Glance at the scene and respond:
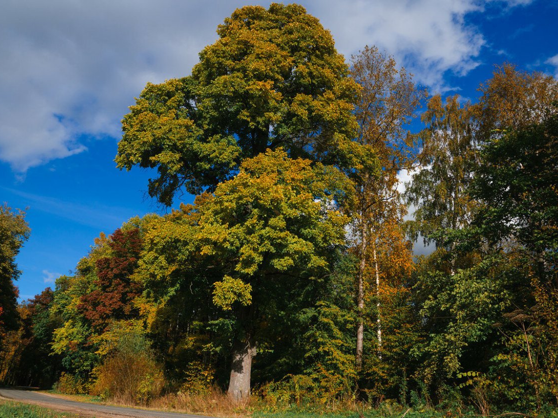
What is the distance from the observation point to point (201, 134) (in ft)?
50.4

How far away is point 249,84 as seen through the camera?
14.4 metres

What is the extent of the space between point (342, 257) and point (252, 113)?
711cm

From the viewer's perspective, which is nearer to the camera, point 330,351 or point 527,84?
point 330,351

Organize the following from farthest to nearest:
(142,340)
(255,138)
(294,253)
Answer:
(142,340), (255,138), (294,253)

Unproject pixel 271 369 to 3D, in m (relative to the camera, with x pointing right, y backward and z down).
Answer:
(-0.31, -17.13, 7.01)

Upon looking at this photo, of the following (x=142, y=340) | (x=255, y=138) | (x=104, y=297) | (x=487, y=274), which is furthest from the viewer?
(x=104, y=297)

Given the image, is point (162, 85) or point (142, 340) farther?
point (142, 340)

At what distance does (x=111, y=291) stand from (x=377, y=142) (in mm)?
21947

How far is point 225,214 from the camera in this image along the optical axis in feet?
42.9

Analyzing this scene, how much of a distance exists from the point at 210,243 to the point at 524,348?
8.93 metres

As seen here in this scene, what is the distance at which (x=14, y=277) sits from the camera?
36.4 meters

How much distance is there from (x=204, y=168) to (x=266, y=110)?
3.26 meters

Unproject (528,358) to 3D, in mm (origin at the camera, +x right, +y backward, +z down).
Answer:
(4799, -7392, 2875)

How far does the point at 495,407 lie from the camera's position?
9.36 meters

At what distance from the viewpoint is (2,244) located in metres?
32.4

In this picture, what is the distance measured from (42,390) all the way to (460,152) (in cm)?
4554

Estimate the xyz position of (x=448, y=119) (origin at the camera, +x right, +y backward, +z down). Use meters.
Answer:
(10.30, -23.50, -5.48)

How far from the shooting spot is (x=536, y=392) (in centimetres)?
674

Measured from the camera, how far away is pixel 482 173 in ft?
47.9

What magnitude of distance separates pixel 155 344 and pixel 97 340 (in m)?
5.63

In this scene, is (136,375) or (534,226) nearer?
(534,226)

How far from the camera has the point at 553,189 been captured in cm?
1285
